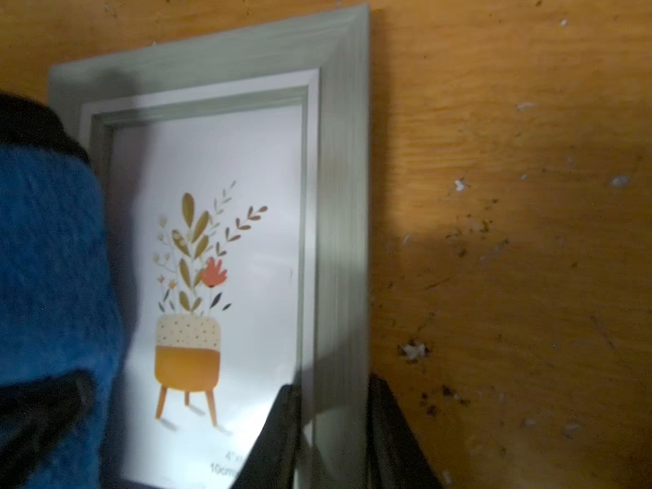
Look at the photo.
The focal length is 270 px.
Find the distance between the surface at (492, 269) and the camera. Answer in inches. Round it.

4 inches

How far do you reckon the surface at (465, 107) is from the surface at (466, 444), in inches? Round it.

4 inches

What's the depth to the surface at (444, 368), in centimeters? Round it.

9 centimeters

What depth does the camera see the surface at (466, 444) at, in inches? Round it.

4 inches

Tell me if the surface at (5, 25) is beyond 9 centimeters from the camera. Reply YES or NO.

YES

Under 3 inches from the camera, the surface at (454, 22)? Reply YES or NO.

NO

